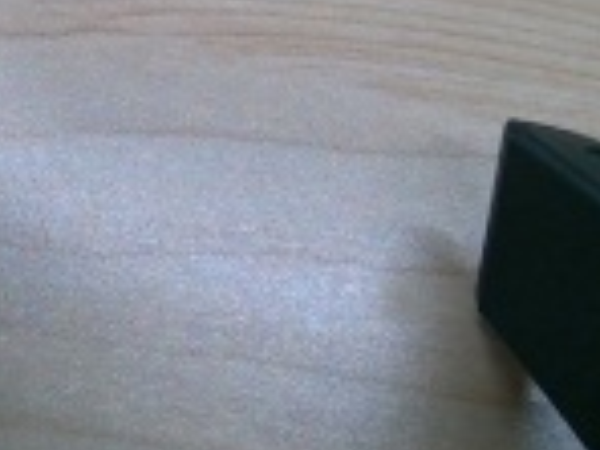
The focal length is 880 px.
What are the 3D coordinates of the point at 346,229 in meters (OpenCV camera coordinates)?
(0.005, 0.000, 0.113)

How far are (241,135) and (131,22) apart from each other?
23 millimetres

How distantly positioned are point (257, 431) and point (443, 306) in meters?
0.028

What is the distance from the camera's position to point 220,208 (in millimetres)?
111

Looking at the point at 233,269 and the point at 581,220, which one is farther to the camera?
the point at 233,269

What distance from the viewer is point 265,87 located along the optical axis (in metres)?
0.120

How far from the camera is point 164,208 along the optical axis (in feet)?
0.360

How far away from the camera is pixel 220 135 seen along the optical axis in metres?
0.115

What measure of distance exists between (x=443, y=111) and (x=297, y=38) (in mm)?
22

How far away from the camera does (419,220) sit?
11.6cm

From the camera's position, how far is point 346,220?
0.114 m

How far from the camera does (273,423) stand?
4.00 inches

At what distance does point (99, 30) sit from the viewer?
119 mm

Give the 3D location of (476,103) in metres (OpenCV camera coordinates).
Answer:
(0.023, -0.017, 0.125)

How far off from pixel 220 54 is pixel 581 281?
0.189 feet

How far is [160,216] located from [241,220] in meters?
0.010

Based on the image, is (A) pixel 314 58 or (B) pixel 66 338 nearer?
(B) pixel 66 338

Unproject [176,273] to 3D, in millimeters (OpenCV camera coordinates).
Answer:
(-15, 6, 106)

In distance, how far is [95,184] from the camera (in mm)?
109

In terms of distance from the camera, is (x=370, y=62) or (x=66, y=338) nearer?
(x=66, y=338)

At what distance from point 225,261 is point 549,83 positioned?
5.3cm
